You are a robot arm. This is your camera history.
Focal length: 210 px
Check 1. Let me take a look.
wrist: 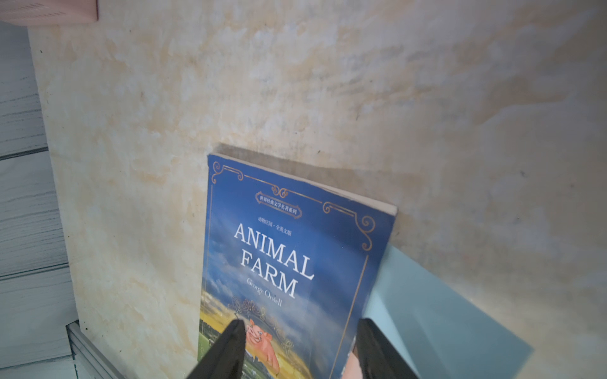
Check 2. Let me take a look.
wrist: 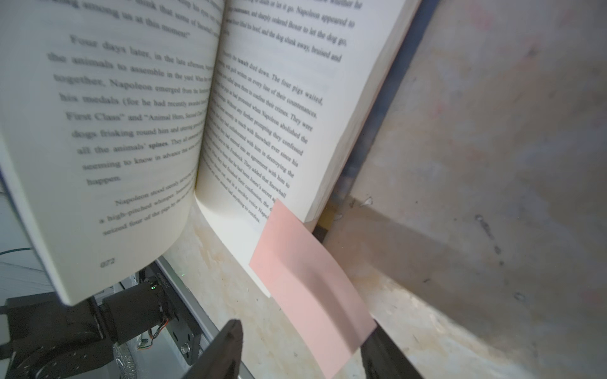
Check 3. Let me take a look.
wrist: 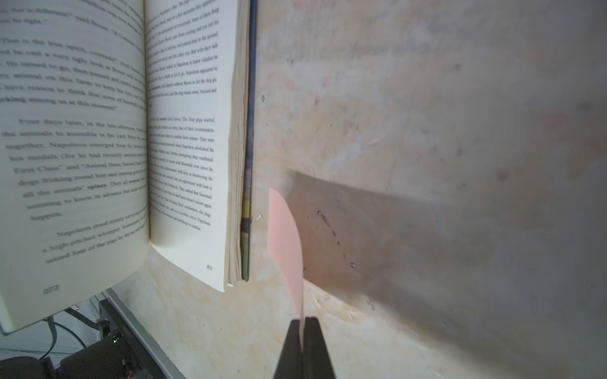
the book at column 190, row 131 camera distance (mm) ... 153
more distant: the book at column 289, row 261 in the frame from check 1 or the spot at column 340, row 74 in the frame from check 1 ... book at column 289, row 261 in the frame from check 1
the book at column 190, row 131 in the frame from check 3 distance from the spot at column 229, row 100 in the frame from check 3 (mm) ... 43
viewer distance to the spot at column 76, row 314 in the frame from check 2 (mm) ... 246
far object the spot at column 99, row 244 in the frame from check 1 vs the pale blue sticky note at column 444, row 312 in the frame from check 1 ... spot at column 99, row 244 in the frame from check 1
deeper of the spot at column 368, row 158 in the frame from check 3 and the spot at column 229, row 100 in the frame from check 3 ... spot at column 229, row 100 in the frame from check 3
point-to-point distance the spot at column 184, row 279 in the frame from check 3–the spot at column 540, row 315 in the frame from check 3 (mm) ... 246
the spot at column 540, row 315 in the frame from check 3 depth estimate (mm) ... 75
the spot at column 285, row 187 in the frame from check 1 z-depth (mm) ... 137
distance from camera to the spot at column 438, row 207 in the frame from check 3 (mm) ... 87
